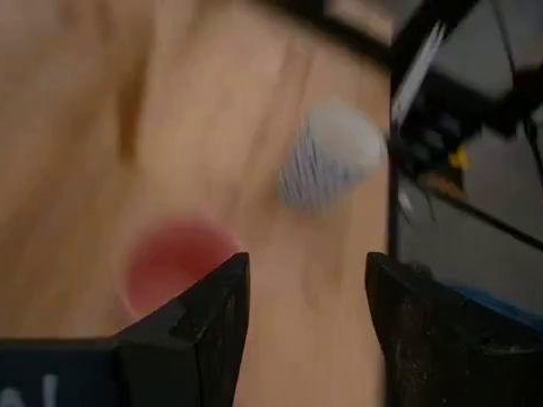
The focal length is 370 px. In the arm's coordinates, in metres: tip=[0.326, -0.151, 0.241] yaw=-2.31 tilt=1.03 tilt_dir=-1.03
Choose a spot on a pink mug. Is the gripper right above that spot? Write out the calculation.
Pink mug: pixel (173, 260)
Where the gripper would land: (159, 388)
Error right in the image ≈ -0.018 m, after correcting for the viewing angle (in raw pixels, the point is right of the landing spot)
Error up in the image ≈ 0.076 m
Image right, in the arm's axes = (cos(yaw), sin(yaw)) = (cos(-2.31), sin(-2.31)) = (-0.674, -0.739)
Image up, in the arm's axes = (-sin(yaw), cos(yaw)) = (0.739, -0.674)
Move = error right · image right + error up · image up = -0.018 · (-0.674, -0.739) + 0.076 · (0.739, -0.674) = (0.068, -0.038) m
New position = tip + move = (0.326, -0.151) + (0.068, -0.038) = (0.394, -0.189) m
Distance to move = √(0.068² + (-0.038)²) = 0.078 m
Lined up (within 0.02 m)? 0.078 ≥ 0.02, so no
